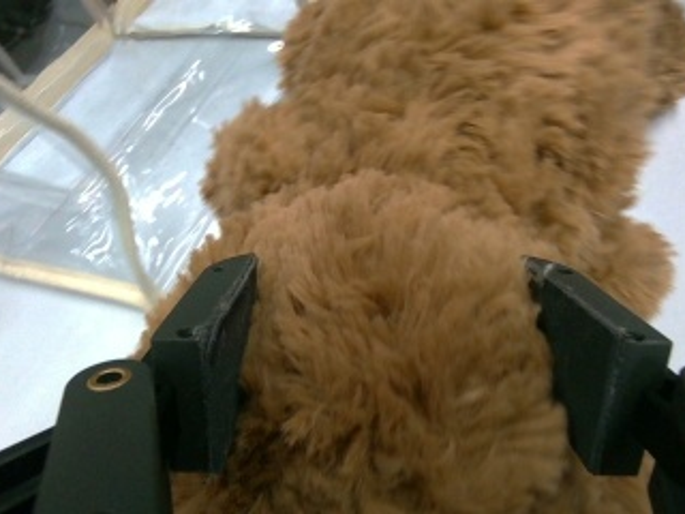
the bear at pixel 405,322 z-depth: 3.4 inches
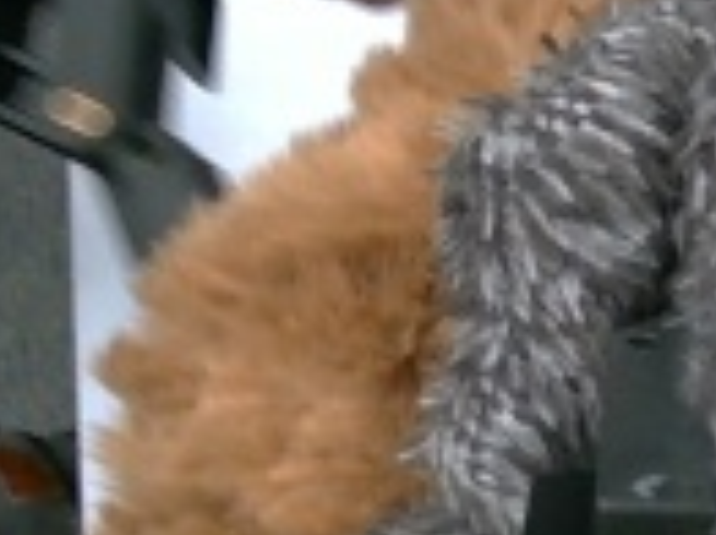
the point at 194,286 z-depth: 6.1 inches
